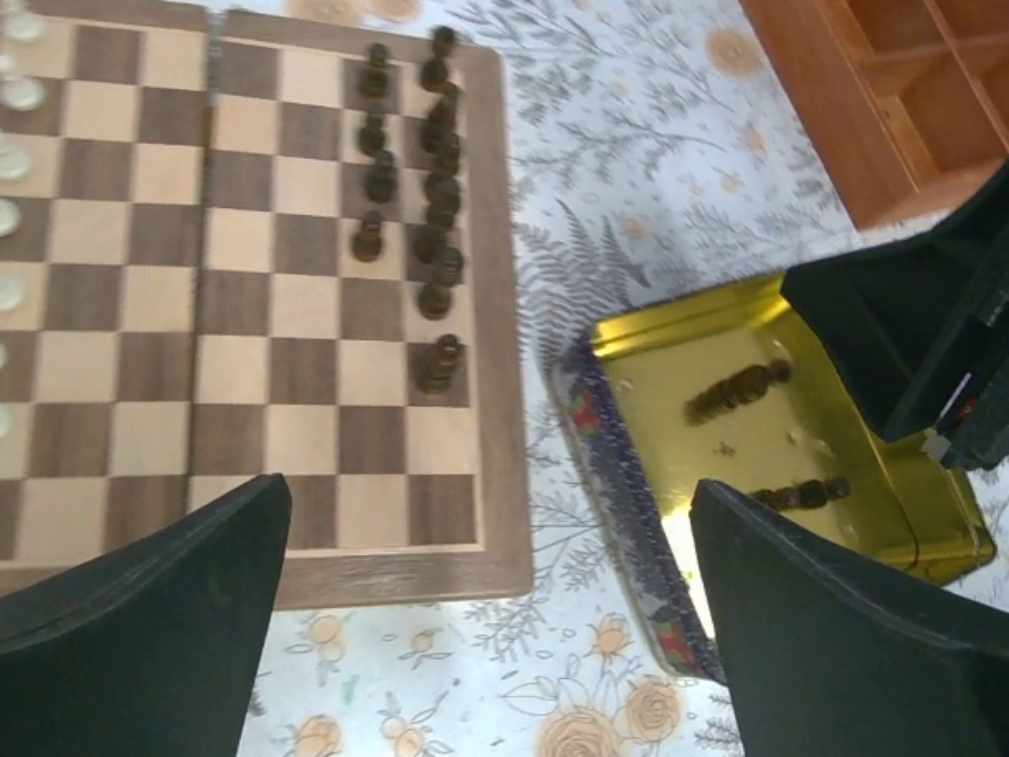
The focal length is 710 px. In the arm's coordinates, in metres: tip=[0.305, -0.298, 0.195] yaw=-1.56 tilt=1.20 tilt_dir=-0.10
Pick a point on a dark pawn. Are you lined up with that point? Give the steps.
Dark pawn: pixel (367, 243)
Where the gripper would land if lowered straight down: (396, 563)
Offset right in the image: about -0.022 m
Offset up in the image: about 0.137 m
Image right, in the arm's axes = (cos(yaw), sin(yaw)) = (cos(-1.56), sin(-1.56)) = (0.011, -1.000)
Image up, in the arm's axes = (-sin(yaw), cos(yaw)) = (1.000, 0.011)
Move = offset right * image right + offset up * image up = -0.022 * (0.011, -1.000) + 0.137 * (1.000, 0.011) = (0.137, 0.024) m
Goal = tip + move = (0.305, -0.298) + (0.137, 0.024) = (0.442, -0.274) m
Distance to move = sqrt(0.137^2 + 0.024^2) = 0.139 m
Lined up (within 0.02 m)? 0.139 >= 0.02, so no
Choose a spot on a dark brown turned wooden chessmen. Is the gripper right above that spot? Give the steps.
Dark brown turned wooden chessmen: pixel (375, 57)
Where the gripper would land if lowered straight down: (396, 563)
Offset right in the image: about -0.024 m
Offset up in the image: about 0.232 m
Image right, in the arm's axes = (cos(yaw), sin(yaw)) = (cos(-1.56), sin(-1.56)) = (0.011, -1.000)
Image up, in the arm's axes = (-sin(yaw), cos(yaw)) = (1.000, 0.011)
Move = offset right * image right + offset up * image up = -0.024 * (0.011, -1.000) + 0.232 * (1.000, 0.011) = (0.232, 0.027) m
Goal = tip + move = (0.305, -0.298) + (0.232, 0.027) = (0.537, -0.271) m
Distance to move = sqrt(0.232^2 + 0.027^2) = 0.234 m
Lined up (within 0.02 m)? 0.234 >= 0.02, so no
